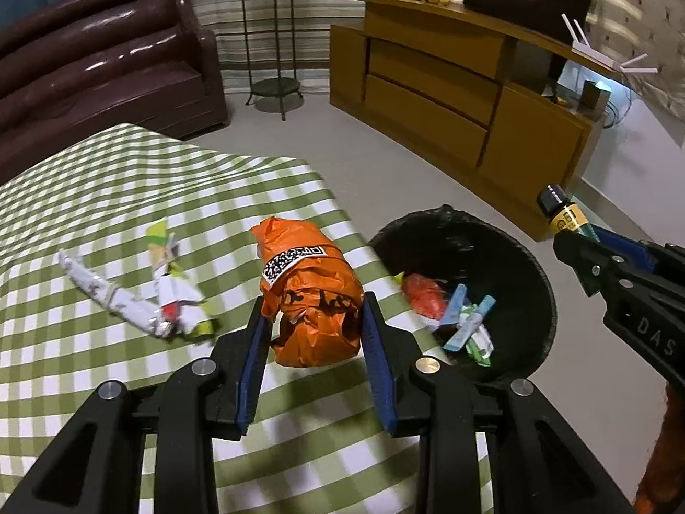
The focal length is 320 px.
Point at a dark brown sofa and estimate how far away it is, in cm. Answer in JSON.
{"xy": [75, 73], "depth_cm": 125.5}
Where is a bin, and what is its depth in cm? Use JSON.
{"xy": [509, 251], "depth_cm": 33.2}
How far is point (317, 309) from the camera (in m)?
0.092
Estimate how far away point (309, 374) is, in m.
0.153
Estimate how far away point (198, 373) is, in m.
0.072
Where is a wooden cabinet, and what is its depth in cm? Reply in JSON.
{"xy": [467, 100], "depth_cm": 99.4}
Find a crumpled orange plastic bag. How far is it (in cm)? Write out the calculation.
Position in the image: (310, 294)
Opposite edges: (263, 296), (361, 284)
Span in pixels = sqrt((361 - 263)^2 + (296 - 284)^2) = 99 px
True span: about 3.2 cm
Depth = focal length * true span / span in pixels = 320 * 3.2 / 99 = 10.3 cm
